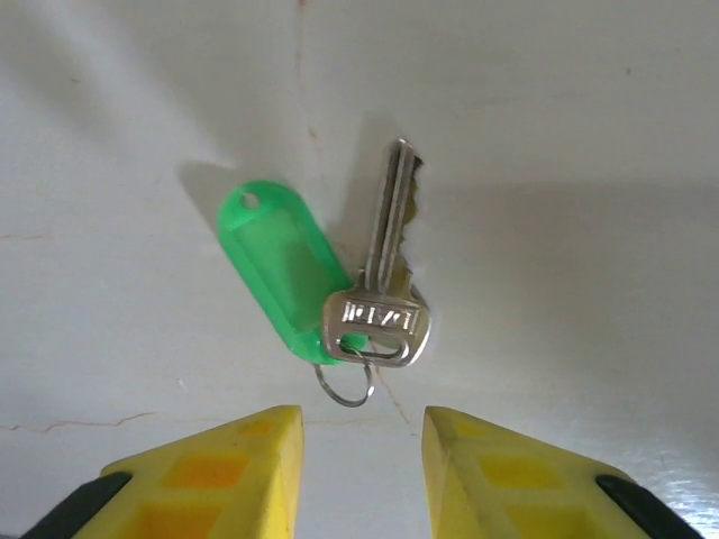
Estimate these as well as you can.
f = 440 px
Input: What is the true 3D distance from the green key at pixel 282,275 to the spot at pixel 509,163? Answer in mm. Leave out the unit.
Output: 54
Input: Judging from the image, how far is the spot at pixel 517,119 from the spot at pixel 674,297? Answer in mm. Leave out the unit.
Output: 50
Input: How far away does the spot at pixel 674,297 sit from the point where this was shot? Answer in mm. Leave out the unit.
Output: 89
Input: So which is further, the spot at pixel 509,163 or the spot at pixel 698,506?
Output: spot at pixel 698,506
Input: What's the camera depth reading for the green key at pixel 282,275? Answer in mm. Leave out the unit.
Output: 101
